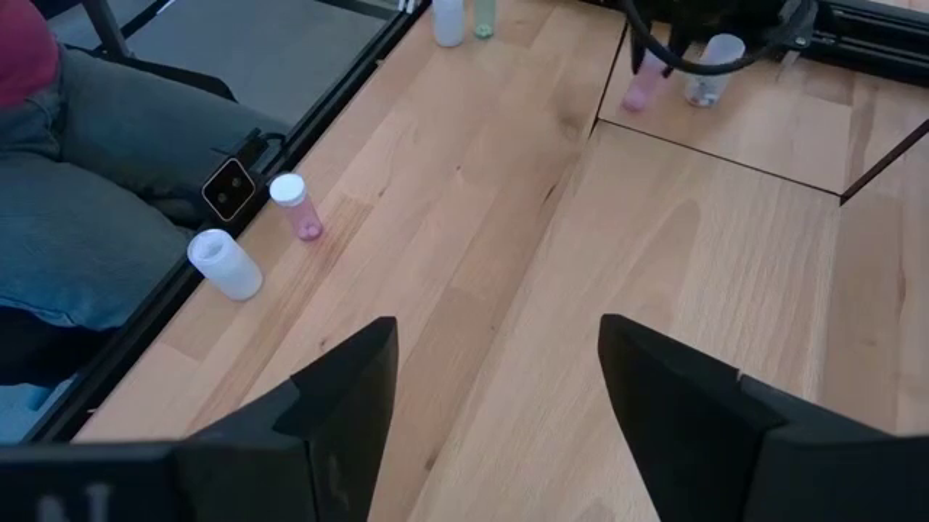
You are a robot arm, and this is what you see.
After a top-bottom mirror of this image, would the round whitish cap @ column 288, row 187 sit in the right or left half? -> Left
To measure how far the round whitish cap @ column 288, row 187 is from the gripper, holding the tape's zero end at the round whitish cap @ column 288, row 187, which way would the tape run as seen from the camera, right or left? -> Right
